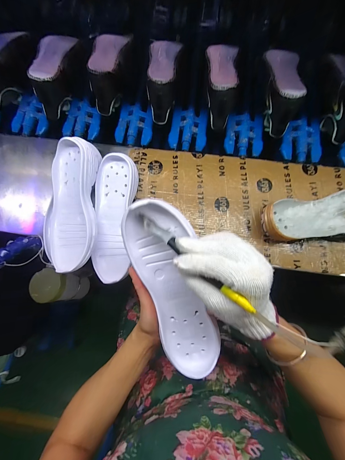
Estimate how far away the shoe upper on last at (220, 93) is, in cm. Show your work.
Endpoints: (221, 44), (222, 131)
Real span ~ 19.7 cm
Span in pixels = sqrt((222 - 221)**2 + (131 - 44)**2) = 87 px
Focal length ~ 210 px
Depth = focal length * real span / span in pixels = 210 * 19.7 / 87 = 47.6 cm
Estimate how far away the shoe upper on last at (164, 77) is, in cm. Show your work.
Endpoints: (167, 40), (154, 123)
Real span ~ 19.1 cm
Span in pixels = sqrt((167 - 154)**2 + (123 - 40)**2) = 84 px
Depth = focal length * real span / span in pixels = 210 * 19.1 / 84 = 47.8 cm
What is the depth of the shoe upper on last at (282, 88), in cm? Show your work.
Endpoints: (280, 49), (281, 137)
Real span ~ 20.8 cm
Span in pixels = sqrt((281 - 280)**2 + (137 - 49)**2) = 88 px
Depth = focal length * real span / span in pixels = 210 * 20.8 / 88 = 49.6 cm
